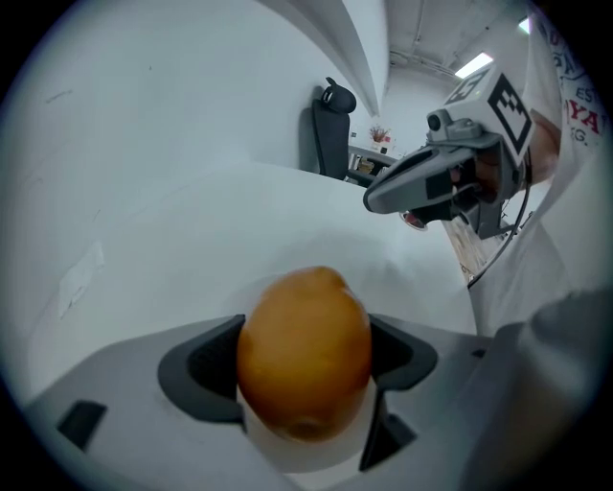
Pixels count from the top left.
From the camera's point of view, is the point at (233, 239) or the point at (182, 162) farther away? Answer: The point at (182, 162)
Okay, the point at (191, 295) versus the point at (204, 188): which one's closer to the camera? Answer: The point at (191, 295)
How far back from the point at (204, 224) is the point at (278, 164) along the optical axis? Answer in inches. Answer: 16.0 in
Camera distance of the point at (243, 214)? Answer in inches. Answer: 8.6 in
How far from the point at (182, 162) is the point at (233, 239)? Answer in inches. Answer: 11.1 in
